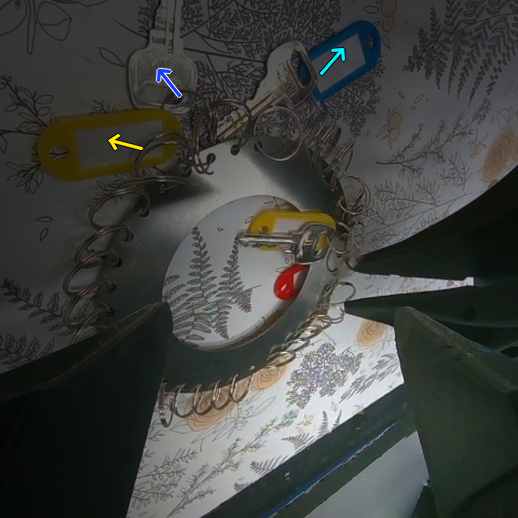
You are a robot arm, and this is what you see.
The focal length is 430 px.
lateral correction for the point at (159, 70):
4.3 cm to the left
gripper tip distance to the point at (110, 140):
8.5 cm
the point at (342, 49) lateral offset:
2.7 cm to the right
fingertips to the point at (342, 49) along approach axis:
11.4 cm
